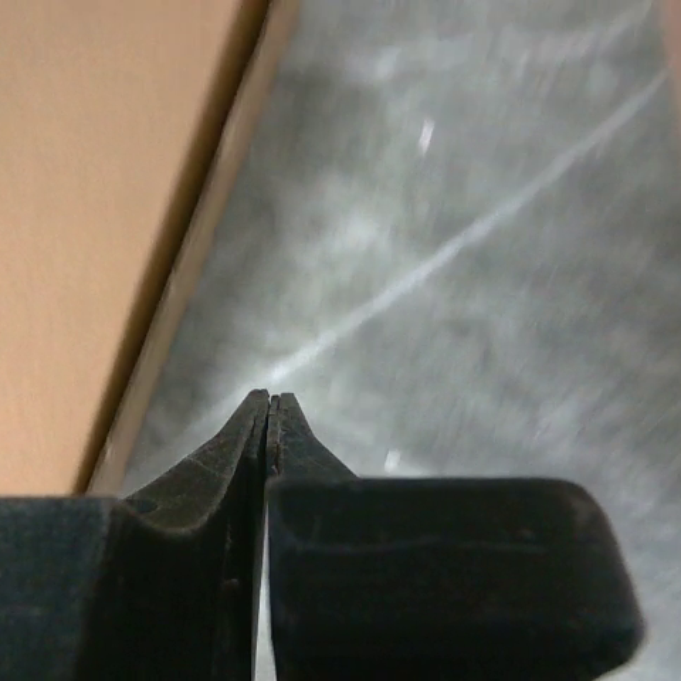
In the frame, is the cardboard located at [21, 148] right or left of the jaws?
left
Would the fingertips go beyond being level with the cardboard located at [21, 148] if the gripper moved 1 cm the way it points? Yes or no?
No
